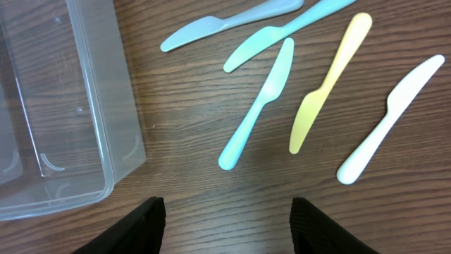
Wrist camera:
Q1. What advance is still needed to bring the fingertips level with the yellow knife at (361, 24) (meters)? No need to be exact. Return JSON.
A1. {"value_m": 0.20}

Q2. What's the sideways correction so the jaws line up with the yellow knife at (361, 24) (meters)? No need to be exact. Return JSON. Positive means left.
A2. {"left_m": -0.15}

